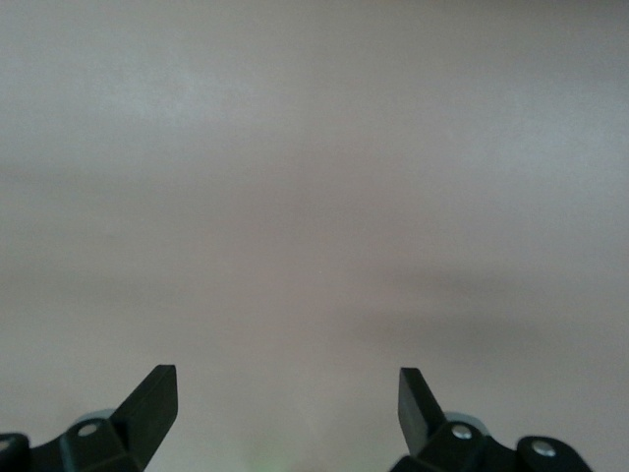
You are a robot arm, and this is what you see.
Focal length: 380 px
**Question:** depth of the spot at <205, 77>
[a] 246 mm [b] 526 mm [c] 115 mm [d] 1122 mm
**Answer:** b

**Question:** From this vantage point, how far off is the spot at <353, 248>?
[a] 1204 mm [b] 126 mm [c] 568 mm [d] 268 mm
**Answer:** c

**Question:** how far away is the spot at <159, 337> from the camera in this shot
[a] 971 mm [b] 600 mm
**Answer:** b

